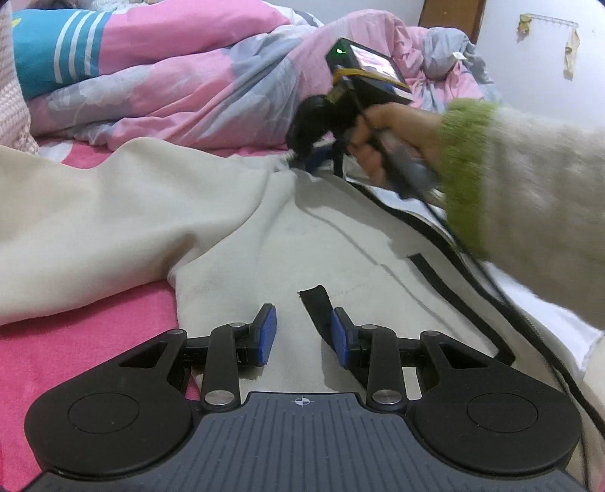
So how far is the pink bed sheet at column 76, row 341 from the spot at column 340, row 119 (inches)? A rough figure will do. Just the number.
11
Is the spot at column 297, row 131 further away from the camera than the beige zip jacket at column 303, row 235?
Yes
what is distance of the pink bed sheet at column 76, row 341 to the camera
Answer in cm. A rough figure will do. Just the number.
10
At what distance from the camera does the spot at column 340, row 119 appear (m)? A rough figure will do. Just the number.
0.25
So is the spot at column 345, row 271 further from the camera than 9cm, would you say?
Yes
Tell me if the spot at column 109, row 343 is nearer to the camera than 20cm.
Yes
